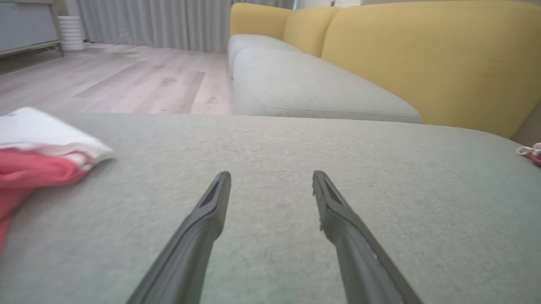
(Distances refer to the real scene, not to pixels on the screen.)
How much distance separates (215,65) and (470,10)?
2316 mm

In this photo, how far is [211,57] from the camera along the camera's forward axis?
9.087 feet

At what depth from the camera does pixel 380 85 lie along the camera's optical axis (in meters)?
0.88

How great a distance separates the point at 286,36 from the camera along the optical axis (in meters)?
2.30

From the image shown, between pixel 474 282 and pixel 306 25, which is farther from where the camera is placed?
pixel 306 25

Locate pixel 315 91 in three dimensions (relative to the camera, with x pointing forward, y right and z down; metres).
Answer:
(0.597, 0.126, -0.202)

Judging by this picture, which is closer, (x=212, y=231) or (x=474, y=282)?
(x=212, y=231)

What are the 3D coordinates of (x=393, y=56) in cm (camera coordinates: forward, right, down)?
(82.6, 49.6, -42.8)

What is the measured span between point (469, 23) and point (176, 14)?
3457 mm

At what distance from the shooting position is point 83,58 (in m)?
2.00

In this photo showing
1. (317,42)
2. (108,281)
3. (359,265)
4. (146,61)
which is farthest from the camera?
(146,61)

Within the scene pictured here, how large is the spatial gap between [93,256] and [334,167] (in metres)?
0.21

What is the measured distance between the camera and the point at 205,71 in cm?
210.3

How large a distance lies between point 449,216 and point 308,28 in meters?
1.90

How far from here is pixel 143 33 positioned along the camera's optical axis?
2.92 metres

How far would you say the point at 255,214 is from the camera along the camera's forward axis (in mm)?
165

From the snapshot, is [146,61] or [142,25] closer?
[146,61]

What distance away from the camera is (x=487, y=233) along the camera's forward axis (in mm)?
176

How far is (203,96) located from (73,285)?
150.9 centimetres

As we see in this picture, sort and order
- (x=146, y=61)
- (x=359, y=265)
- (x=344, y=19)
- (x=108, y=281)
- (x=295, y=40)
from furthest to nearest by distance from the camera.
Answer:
(x=146, y=61), (x=295, y=40), (x=344, y=19), (x=108, y=281), (x=359, y=265)

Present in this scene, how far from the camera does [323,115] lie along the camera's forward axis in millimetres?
555

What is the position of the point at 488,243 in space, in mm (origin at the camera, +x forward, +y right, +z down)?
(167, 186, 70)

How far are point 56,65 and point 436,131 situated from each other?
2.76 m
